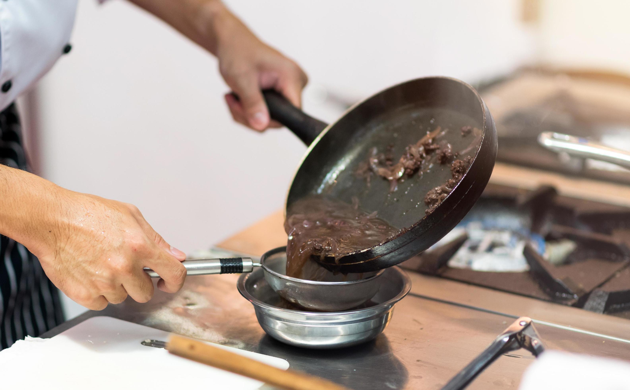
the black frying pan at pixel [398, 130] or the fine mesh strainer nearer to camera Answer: The fine mesh strainer
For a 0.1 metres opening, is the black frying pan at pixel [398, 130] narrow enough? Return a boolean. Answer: False
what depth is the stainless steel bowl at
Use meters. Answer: 0.798 metres
